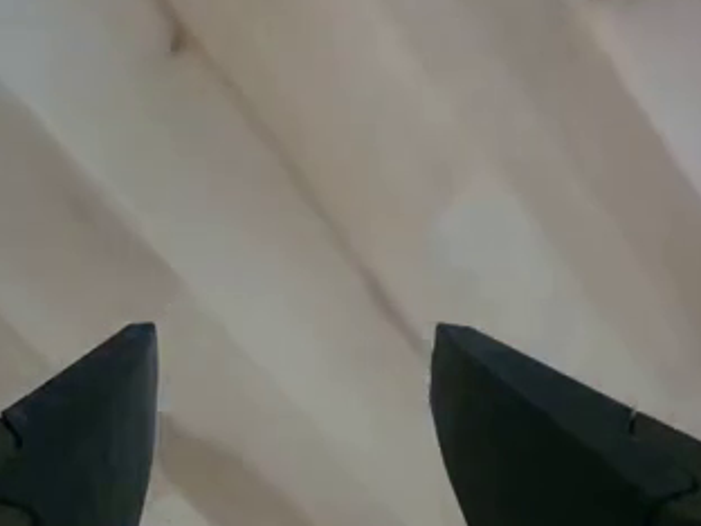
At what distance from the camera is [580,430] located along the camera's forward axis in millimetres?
77

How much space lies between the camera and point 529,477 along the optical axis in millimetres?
84

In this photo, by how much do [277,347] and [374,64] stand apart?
84 mm

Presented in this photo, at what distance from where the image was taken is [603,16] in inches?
8.54

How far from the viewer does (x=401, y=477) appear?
0.234m

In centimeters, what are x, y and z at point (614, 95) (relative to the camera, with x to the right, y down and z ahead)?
(7.5, -4.9, 22.3)

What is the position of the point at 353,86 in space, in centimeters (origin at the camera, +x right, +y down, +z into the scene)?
(0.0, -4.9, 20.2)

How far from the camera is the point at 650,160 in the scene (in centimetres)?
23.1

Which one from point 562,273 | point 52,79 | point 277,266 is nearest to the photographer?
point 52,79

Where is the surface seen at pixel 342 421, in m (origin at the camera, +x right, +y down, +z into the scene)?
(-0.003, 0.048, 0.224)

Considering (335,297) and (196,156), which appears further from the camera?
(335,297)

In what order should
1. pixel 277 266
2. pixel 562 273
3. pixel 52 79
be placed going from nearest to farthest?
pixel 52 79
pixel 277 266
pixel 562 273

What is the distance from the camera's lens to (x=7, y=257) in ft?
0.612

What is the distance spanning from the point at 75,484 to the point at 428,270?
16.5cm

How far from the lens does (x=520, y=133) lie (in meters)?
0.218

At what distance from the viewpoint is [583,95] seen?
0.221m

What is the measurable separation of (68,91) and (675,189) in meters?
0.180

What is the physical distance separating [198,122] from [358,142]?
0.147 ft

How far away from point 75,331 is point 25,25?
8.3 centimetres

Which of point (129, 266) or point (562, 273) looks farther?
point (562, 273)

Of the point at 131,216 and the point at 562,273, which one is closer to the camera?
the point at 131,216

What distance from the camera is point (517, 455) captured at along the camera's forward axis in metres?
0.086

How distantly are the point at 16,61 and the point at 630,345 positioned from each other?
0.657 feet
